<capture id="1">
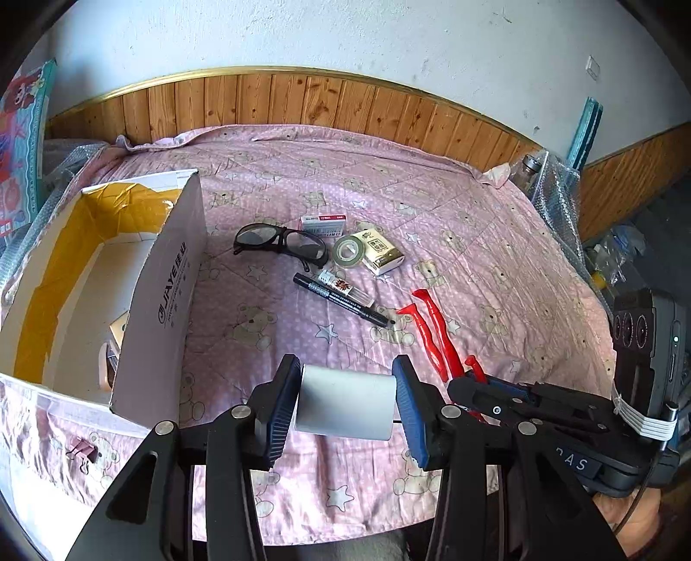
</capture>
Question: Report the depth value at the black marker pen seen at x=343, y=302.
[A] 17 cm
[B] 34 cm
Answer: [B]

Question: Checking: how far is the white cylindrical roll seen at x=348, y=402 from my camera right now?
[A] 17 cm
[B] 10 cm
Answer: [B]

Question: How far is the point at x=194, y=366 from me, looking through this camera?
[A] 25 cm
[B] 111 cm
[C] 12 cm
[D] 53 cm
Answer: [A]

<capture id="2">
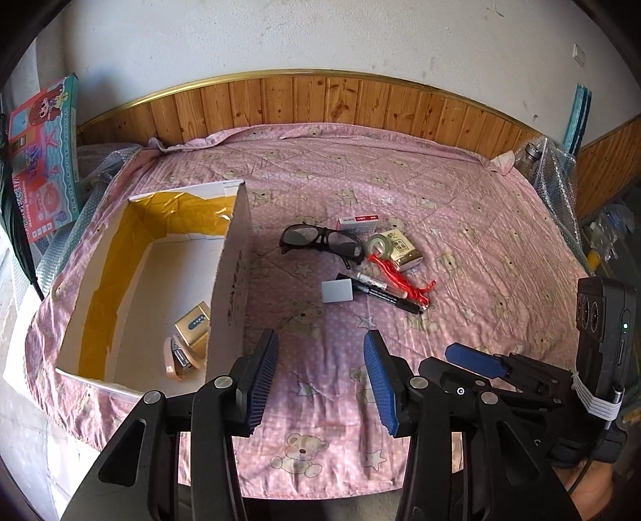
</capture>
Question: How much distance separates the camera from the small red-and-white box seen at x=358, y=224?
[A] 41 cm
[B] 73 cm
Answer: [A]

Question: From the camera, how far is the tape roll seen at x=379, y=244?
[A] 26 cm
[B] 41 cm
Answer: [B]

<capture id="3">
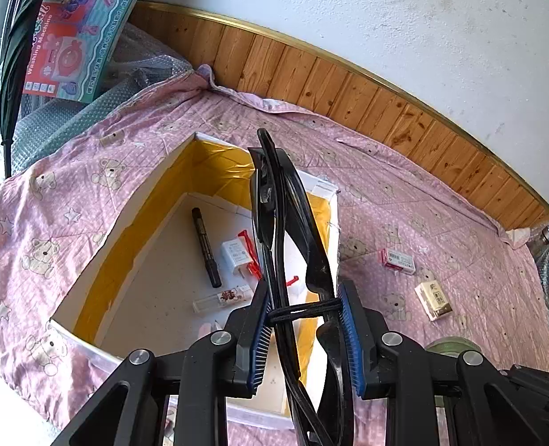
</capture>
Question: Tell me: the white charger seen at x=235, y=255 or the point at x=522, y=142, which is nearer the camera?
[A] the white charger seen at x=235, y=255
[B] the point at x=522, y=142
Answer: [A]

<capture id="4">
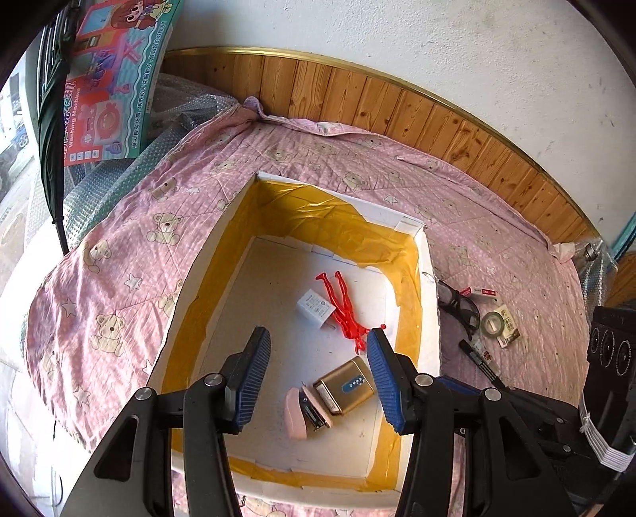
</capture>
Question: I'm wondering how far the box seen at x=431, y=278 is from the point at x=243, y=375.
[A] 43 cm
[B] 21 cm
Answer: [B]

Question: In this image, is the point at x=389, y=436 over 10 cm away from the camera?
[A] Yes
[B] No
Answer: [A]

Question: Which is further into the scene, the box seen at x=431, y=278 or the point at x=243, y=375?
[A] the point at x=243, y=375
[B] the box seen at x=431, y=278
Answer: [B]

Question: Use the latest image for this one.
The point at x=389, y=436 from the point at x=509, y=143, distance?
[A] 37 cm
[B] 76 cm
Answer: [B]

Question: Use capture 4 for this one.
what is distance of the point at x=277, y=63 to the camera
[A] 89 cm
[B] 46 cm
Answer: [B]

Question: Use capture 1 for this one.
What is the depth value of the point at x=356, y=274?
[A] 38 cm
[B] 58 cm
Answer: [A]

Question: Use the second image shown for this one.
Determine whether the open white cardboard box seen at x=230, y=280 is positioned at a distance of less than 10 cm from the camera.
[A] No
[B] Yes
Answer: [A]

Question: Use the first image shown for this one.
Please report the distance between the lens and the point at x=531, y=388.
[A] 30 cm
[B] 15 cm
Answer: [B]

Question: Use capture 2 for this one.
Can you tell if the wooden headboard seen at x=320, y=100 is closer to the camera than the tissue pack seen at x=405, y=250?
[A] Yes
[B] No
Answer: [B]

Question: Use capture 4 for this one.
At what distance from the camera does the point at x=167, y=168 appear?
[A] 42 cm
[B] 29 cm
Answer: [A]

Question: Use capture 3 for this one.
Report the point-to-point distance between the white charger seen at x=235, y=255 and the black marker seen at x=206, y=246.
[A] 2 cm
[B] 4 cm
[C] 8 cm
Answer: [B]

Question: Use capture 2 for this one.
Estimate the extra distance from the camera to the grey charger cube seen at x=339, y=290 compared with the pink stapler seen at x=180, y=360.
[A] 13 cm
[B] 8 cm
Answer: [B]

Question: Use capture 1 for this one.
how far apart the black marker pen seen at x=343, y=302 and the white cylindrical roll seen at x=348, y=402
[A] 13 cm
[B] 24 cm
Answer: [B]

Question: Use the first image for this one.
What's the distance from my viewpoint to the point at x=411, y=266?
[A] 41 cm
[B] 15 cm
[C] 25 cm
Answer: [A]

